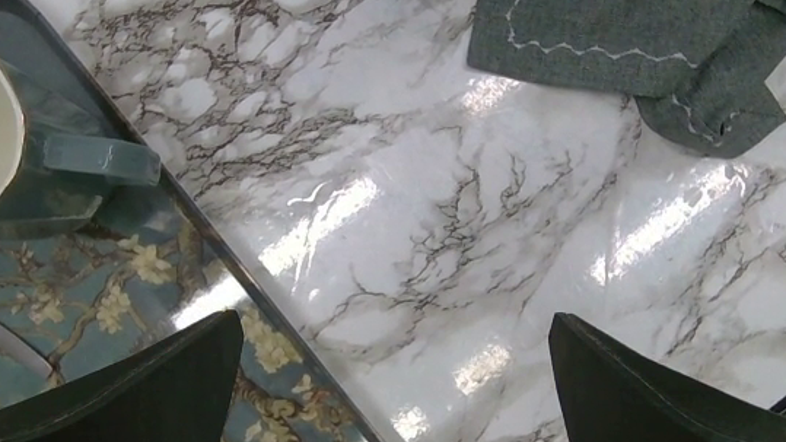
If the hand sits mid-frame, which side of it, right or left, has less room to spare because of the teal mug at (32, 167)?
left

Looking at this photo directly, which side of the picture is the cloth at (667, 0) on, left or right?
right

